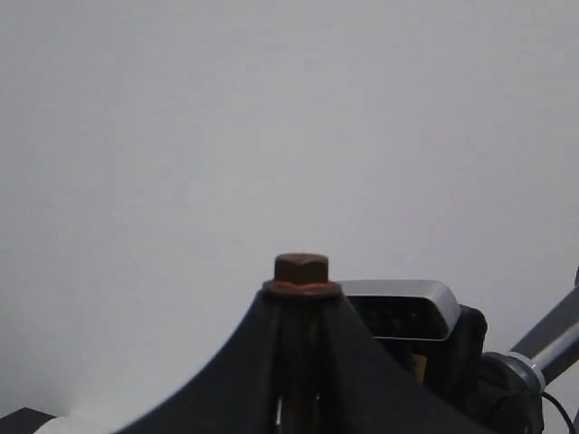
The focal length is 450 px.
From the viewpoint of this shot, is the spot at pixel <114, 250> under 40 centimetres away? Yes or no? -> no
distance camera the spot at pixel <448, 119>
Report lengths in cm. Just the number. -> 56.3
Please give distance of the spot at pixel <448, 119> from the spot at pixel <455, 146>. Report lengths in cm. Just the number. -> 3.5
